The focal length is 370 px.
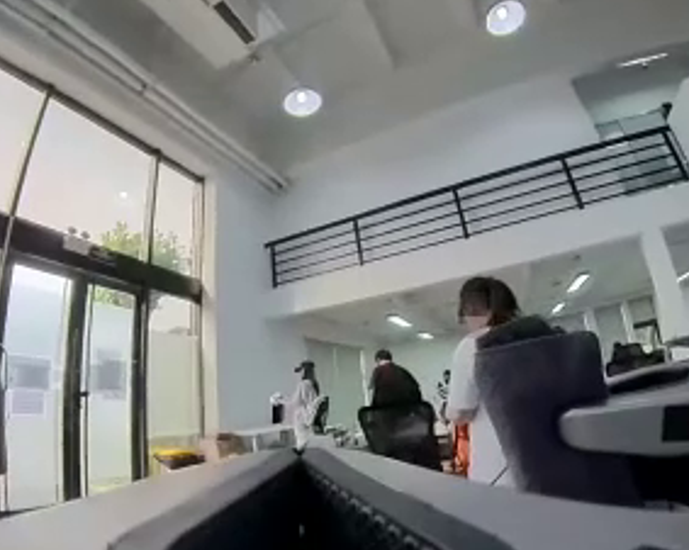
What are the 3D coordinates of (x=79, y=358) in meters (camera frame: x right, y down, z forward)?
(-2.420, 0.793, 2.829)

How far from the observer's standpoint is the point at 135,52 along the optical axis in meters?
3.588

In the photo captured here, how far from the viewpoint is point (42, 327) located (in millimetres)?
2561

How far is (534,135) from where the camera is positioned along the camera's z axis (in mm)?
4455

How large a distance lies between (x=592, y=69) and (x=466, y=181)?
99.62 inches

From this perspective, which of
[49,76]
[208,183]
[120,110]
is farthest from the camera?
[208,183]

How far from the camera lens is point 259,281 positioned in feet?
17.415

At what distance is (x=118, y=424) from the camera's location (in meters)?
3.037

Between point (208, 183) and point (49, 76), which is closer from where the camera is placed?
point (49, 76)

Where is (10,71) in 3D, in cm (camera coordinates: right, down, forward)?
(-320.3, -203.4, 245.5)

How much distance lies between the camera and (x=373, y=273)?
4839 millimetres

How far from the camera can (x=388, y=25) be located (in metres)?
4.532

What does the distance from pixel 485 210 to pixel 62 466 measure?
5298 mm

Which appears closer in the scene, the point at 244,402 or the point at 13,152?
the point at 13,152

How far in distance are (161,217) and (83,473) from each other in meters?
3.004

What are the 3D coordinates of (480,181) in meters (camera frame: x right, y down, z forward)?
(1.753, -1.186, 4.561)

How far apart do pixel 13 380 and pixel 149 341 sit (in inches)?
59.94

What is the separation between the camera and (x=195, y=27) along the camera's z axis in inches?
132.23

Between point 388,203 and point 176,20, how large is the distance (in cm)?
347.7

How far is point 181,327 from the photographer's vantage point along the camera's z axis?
13.509 ft

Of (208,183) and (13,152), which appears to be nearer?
(13,152)

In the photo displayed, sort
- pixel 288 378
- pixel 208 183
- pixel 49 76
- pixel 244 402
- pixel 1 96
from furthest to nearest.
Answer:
pixel 288 378 > pixel 208 183 > pixel 244 402 > pixel 49 76 > pixel 1 96

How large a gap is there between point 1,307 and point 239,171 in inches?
153.88
